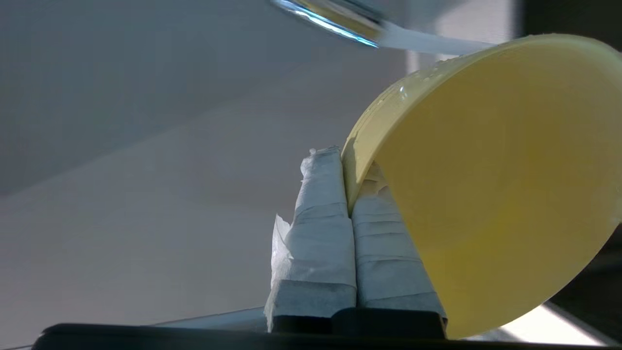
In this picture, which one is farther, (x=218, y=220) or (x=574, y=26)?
(x=218, y=220)

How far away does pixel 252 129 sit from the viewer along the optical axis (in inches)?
20.63

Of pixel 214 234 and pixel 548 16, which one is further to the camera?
pixel 214 234

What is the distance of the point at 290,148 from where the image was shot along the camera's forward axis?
541mm

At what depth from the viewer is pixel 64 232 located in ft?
1.642

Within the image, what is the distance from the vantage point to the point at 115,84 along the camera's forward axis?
0.479 meters

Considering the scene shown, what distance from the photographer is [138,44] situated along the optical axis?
18.77 inches

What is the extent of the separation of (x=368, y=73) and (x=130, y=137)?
404mm

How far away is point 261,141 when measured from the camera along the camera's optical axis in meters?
0.528

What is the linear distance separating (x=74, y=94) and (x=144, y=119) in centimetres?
10.4

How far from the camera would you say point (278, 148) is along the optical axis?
1.759ft

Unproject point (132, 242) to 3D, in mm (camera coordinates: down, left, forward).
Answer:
(110, 296, 518)

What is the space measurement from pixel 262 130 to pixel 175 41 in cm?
18.8

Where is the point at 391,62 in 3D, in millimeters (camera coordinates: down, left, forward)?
(-198, -139, 552)

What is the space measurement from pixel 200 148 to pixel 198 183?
0.058 meters

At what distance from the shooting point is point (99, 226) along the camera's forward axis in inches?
19.92

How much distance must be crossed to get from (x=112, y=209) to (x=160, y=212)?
7.3 centimetres

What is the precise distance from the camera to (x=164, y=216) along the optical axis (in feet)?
1.709

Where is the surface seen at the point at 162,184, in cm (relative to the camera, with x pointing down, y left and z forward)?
(1.4, 24.4, 51.2)

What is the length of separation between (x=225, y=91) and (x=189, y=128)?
83 mm
